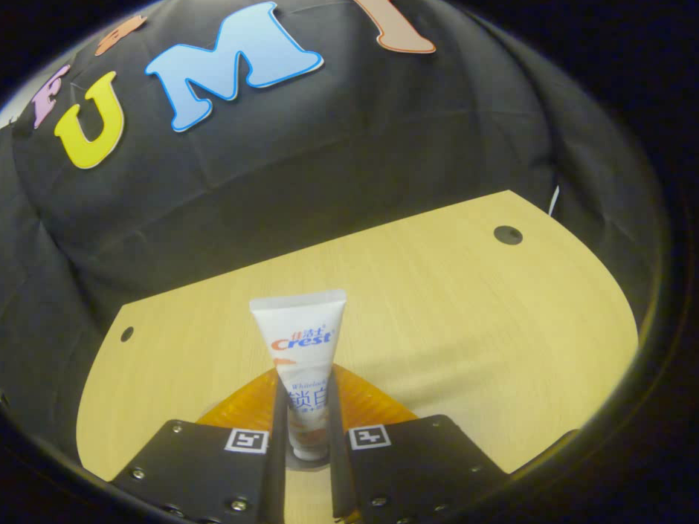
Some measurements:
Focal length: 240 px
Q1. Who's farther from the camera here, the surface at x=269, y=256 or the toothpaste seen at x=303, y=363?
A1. the surface at x=269, y=256

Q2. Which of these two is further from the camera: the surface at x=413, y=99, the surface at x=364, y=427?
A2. the surface at x=413, y=99

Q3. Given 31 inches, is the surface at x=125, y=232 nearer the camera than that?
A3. yep

